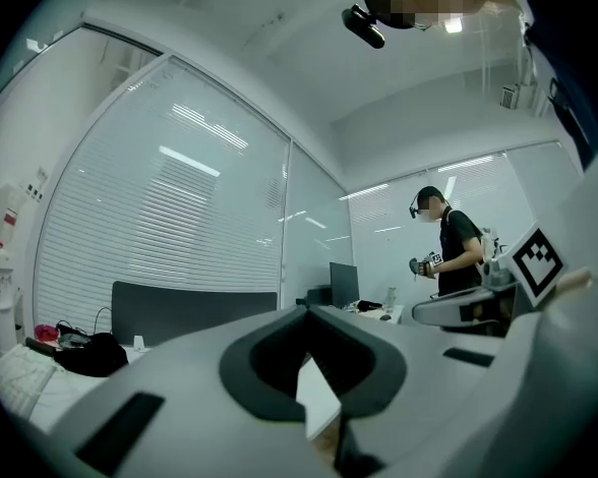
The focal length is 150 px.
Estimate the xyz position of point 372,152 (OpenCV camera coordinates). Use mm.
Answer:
(1083, -1284, 1927)

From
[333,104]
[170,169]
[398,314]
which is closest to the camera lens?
[170,169]

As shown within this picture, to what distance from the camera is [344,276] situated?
130.3cm

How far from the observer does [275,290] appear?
0.95 m

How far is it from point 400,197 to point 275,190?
5.103 feet

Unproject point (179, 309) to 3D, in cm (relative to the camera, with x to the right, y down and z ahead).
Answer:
(-48.5, 29.0, 51.0)

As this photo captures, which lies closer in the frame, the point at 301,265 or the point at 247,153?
the point at 247,153

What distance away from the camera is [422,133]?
1.47 meters

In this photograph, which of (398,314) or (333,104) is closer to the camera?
(398,314)

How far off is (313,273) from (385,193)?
1.44m

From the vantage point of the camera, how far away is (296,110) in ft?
4.79

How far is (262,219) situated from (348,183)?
1.67 metres

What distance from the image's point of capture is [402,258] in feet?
5.09

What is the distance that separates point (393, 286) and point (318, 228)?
3.663ft

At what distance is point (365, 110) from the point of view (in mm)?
1993

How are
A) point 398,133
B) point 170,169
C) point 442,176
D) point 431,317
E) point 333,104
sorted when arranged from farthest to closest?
point 333,104
point 398,133
point 442,176
point 170,169
point 431,317

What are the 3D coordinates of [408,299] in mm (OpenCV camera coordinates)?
(1204, 687, 1424)

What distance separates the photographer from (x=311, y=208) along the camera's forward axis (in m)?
1.40

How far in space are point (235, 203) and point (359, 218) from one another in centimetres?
165.6

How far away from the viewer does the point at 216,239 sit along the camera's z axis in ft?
2.40

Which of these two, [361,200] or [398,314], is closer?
[398,314]

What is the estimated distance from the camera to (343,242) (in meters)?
1.79

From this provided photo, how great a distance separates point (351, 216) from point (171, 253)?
6.624 feet
